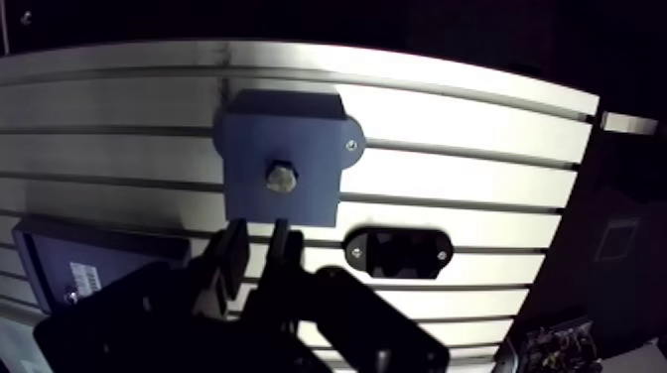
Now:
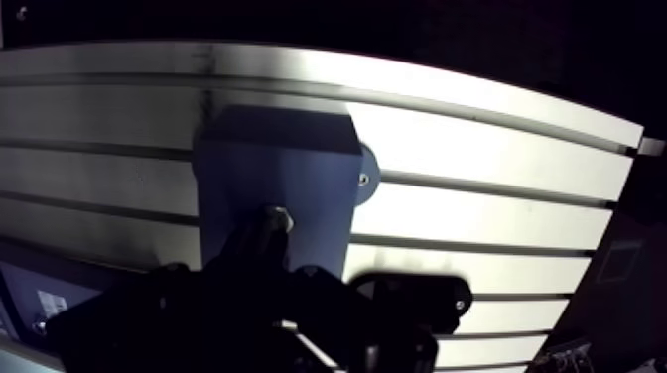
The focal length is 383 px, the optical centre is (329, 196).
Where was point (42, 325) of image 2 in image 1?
[73, 296]
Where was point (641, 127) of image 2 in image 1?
[597, 97]
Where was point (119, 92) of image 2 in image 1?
[150, 82]
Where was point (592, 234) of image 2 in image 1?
[559, 193]
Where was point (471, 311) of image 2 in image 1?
[453, 263]
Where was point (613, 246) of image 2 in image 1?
[611, 224]
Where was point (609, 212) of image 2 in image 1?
[574, 173]
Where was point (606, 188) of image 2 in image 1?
[570, 152]
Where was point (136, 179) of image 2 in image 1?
[164, 154]
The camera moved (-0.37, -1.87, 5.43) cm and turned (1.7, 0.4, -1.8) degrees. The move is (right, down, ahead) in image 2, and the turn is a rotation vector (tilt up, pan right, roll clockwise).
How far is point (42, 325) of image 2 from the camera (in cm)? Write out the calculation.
In image 1: (73, 296)
Lens distortion: too large to triangulate
Estimated depth ≈ 29.5 cm
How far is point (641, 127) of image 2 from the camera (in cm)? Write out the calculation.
In image 1: (597, 97)
Lens distortion: too large to triangulate
Estimated depth ≈ 22.8 cm
